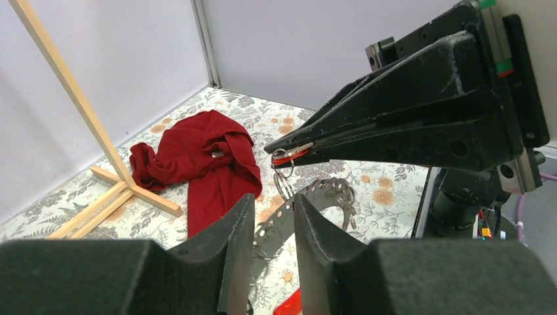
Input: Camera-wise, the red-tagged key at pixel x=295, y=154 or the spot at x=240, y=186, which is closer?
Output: red-tagged key at pixel x=295, y=154
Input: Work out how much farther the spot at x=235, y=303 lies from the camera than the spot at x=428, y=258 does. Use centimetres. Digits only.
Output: 4.5
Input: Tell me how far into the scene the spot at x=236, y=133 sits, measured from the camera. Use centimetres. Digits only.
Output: 64.6
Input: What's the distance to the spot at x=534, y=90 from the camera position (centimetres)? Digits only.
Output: 10.1
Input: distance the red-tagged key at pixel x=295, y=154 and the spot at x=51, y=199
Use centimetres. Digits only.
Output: 66.6
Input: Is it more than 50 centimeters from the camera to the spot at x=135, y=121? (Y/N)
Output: Y
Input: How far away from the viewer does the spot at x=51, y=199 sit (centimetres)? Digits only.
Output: 59.8
